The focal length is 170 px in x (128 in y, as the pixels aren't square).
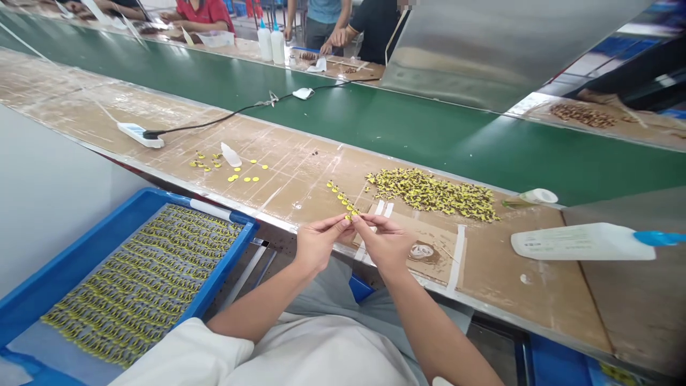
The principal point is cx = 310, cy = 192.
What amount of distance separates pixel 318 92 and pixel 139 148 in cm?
95.0

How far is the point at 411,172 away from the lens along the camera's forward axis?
51.4cm

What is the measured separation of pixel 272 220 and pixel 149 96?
877 mm

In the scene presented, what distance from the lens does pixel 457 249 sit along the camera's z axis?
0.395m

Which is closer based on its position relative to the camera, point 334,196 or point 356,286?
point 334,196

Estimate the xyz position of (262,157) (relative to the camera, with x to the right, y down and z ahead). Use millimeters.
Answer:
(-154, -148, 541)

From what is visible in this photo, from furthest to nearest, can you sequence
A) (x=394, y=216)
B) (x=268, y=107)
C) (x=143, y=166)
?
(x=268, y=107) → (x=143, y=166) → (x=394, y=216)

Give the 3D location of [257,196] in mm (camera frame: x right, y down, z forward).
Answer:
(-145, 15, 459)

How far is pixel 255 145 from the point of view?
56.8 centimetres

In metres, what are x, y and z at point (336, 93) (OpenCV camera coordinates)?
(0.149, -0.743, 0.956)

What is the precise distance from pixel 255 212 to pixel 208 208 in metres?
0.229

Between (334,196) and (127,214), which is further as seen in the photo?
(127,214)

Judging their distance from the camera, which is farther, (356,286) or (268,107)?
(268,107)

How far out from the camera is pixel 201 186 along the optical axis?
0.474 m

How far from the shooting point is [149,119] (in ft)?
2.039

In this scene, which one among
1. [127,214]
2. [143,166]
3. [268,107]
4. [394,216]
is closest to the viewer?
[394,216]

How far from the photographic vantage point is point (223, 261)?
18.08 inches

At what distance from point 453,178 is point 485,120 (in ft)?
1.925

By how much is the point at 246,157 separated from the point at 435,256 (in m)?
0.617

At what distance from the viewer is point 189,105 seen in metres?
0.664

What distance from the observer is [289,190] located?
1.549 feet

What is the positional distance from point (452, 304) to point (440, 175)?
46.4cm

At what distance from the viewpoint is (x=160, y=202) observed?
25.56 inches
